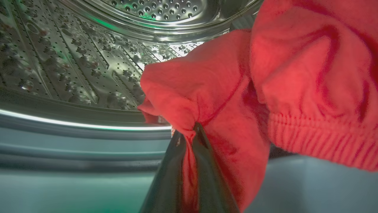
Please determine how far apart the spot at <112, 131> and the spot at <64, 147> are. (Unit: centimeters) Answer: 4.0 cm
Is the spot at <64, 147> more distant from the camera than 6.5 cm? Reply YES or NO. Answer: YES
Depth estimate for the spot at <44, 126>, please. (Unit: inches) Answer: 4.7 in
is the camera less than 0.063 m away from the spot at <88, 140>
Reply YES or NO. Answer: NO
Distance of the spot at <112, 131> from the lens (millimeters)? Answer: 144 mm
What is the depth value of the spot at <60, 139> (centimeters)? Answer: 12.3 cm
